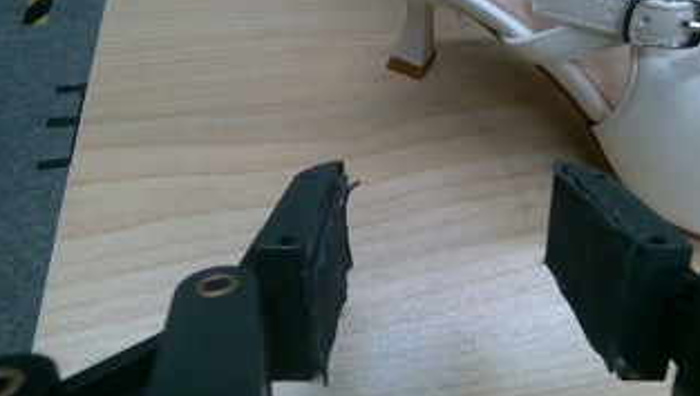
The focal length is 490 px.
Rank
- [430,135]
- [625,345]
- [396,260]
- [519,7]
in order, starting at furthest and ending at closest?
1. [430,135]
2. [396,260]
3. [519,7]
4. [625,345]

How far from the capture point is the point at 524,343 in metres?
0.14

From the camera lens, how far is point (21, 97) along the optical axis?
100.4cm

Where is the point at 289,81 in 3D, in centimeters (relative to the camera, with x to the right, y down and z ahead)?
(-2.3, -4.5, 18.8)

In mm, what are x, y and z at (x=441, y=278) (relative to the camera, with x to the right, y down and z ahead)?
(28, 24, 147)

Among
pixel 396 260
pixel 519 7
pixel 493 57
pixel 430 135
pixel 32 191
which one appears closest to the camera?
pixel 519 7

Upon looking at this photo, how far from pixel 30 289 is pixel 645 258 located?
3.017 feet

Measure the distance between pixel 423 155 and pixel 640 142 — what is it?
0.07m

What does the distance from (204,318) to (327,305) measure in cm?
2.5

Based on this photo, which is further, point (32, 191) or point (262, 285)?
point (32, 191)

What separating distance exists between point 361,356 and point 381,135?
0.252ft

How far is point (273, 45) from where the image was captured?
0.648 feet

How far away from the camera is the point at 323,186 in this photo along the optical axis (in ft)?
0.29

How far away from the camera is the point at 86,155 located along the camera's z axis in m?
0.17

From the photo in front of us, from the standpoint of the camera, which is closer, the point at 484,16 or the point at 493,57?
the point at 484,16

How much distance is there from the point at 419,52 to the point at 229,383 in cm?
15.5

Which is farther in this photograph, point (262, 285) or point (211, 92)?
point (211, 92)

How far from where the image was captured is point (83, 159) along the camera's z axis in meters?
0.17

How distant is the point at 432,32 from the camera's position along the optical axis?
0.600 ft

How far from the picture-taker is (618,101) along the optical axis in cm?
13.2

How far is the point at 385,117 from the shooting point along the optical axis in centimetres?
17.9

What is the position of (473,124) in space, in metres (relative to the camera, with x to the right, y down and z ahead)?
(0.046, -0.028, 0.177)

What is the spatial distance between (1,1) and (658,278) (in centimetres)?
143.4
